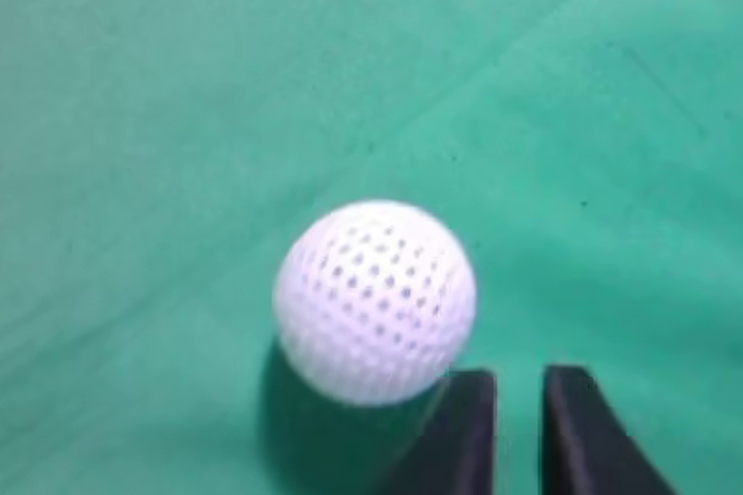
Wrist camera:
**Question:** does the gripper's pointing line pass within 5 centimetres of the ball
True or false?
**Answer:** true

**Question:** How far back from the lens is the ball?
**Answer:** 16.2 centimetres

